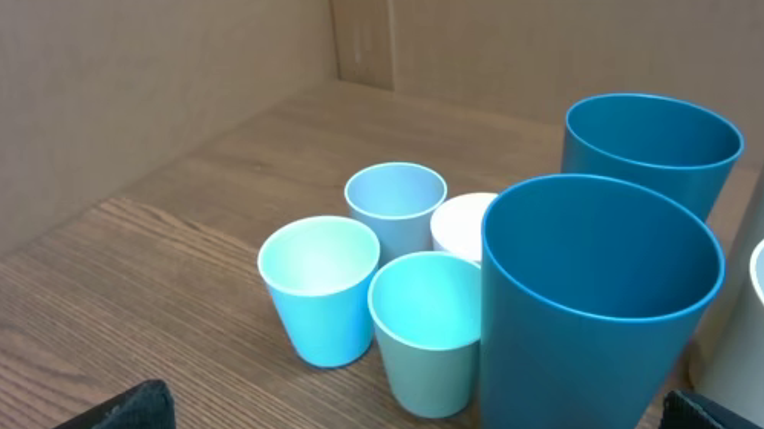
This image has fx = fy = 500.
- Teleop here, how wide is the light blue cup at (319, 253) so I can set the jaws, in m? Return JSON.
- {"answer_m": 0.057}
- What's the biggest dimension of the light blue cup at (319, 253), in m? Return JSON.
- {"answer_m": 0.102}
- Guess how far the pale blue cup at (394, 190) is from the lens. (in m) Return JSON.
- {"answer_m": 0.409}
